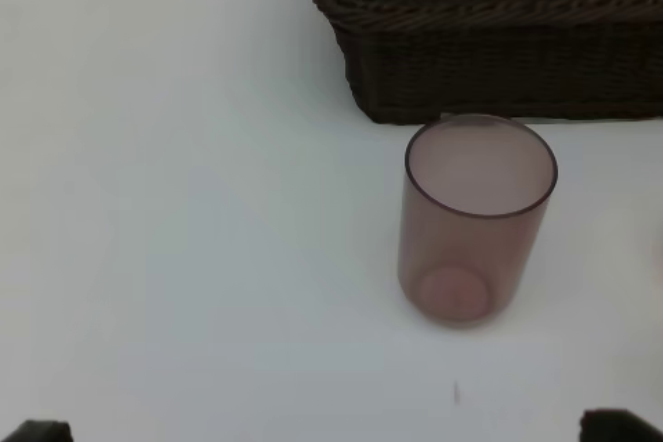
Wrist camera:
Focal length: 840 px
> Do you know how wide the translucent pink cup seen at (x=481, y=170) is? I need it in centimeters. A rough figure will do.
Probably around 6 cm.
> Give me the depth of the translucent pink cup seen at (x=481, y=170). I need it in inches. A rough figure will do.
Estimated at 16 in.
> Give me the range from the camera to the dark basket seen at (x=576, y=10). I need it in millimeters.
Somewhere near 452 mm.
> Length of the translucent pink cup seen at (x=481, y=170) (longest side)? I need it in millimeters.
Approximately 106 mm.
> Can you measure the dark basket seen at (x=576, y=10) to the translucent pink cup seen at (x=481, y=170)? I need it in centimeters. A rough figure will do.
Straight line: 12 cm.
